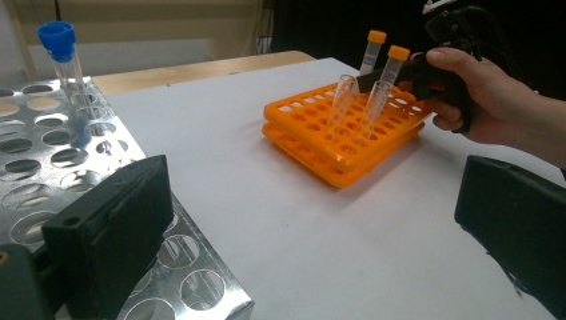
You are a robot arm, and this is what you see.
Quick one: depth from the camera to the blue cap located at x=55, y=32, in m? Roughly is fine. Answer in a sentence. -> The depth at the blue cap located at x=55, y=32 is 0.19 meters.
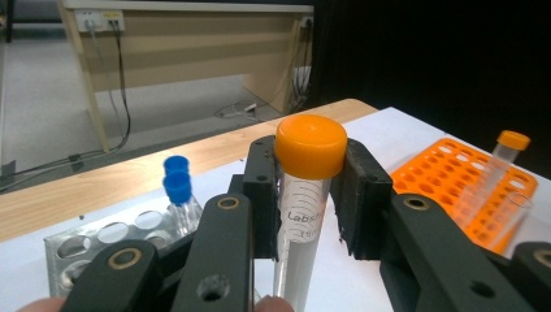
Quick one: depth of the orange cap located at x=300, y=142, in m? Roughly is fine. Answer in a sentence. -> The depth at the orange cap located at x=300, y=142 is 0.09 meters.
